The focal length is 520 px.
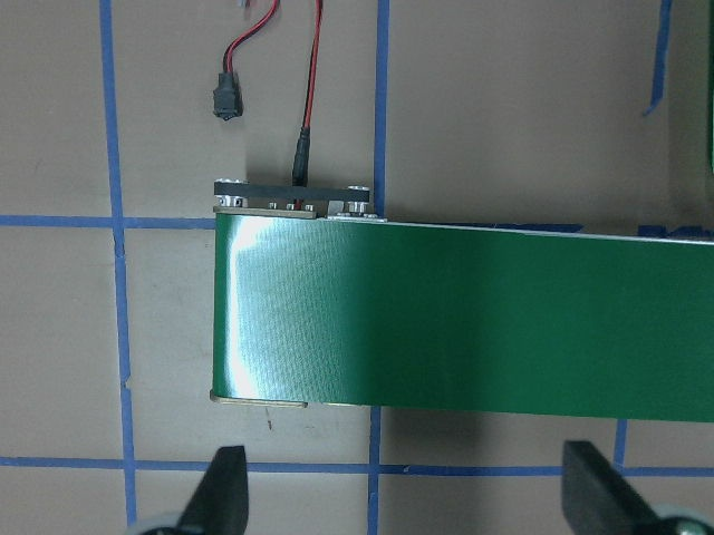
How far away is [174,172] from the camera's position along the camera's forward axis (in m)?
0.465

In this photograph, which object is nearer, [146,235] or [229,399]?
[229,399]

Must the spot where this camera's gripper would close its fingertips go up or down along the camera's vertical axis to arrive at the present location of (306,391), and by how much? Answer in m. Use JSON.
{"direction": "down", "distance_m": 0.041}

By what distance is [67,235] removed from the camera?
18.65 inches

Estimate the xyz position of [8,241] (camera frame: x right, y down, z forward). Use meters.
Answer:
(-0.323, -0.026, 0.474)

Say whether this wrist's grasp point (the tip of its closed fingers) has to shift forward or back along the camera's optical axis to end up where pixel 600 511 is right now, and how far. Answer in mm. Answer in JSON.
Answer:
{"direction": "back", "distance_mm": 40}

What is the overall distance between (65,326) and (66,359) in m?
0.033

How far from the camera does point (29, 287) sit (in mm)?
481

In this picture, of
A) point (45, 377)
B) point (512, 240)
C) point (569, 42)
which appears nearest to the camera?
point (512, 240)

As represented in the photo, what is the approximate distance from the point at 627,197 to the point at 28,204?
545mm

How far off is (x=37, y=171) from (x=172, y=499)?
1.110 ft

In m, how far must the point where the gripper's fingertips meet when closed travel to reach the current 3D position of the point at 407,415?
0.353

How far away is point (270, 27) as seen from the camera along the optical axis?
447mm

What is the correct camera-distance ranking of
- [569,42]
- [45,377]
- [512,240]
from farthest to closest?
[45,377] → [569,42] → [512,240]

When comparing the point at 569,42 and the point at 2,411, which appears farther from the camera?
the point at 2,411

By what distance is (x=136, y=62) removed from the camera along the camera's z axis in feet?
1.480

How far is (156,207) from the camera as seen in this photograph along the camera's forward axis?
470 mm

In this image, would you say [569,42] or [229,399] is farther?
[569,42]

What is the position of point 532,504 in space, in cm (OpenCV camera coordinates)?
(17.2, 23.4, 51.4)

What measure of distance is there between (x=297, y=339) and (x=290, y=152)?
0.169m

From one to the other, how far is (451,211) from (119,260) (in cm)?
30.8

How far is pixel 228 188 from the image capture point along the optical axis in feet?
1.308

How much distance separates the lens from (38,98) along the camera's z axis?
1.493 ft

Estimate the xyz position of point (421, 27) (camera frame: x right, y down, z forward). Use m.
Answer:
(0.053, -0.210, 0.447)

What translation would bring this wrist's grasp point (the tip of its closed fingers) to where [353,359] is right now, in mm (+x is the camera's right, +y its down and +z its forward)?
(-18, 15, 255)

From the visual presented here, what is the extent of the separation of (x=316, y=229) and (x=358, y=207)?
0.047 meters

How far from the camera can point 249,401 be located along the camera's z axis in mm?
421
